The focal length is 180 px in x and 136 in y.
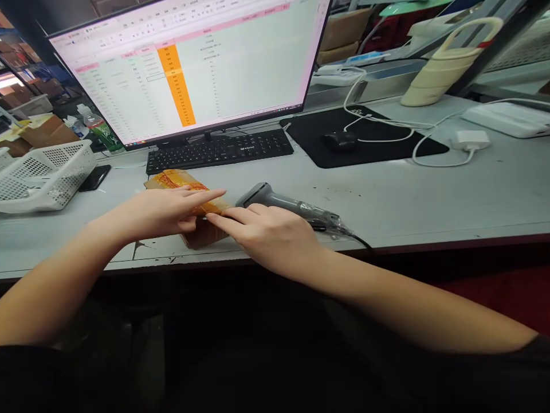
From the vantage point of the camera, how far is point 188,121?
1.525 ft

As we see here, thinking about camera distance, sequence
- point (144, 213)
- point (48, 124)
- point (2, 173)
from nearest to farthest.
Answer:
point (144, 213), point (2, 173), point (48, 124)

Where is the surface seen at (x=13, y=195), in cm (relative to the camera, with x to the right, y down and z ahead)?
(-89.6, -5.2, 32.5)

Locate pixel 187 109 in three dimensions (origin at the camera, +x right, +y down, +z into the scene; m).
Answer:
(-0.212, -0.346, 0.438)

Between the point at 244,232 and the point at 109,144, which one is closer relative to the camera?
the point at 244,232

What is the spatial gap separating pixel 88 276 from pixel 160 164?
1.601ft

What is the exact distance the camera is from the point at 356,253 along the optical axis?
1.328ft

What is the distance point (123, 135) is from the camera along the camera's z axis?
1.327 ft

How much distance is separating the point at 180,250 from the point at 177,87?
505mm

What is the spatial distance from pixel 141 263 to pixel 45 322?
18.5 cm

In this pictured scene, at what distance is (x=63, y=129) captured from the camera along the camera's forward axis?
1.670 ft

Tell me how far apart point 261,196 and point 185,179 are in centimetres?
14.8

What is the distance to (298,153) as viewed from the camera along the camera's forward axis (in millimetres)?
578

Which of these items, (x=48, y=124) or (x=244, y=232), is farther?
(x=48, y=124)

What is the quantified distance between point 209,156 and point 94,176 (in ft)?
1.506

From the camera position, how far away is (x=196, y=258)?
324 millimetres

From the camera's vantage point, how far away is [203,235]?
31.1 cm

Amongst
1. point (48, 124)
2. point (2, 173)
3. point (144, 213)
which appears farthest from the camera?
point (48, 124)

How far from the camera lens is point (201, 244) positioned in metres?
0.321

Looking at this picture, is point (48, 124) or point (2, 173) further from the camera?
point (48, 124)

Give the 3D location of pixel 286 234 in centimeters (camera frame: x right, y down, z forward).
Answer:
(1.1, 3.8, 21.5)

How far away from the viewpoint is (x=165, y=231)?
190mm

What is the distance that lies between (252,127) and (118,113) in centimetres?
45.8
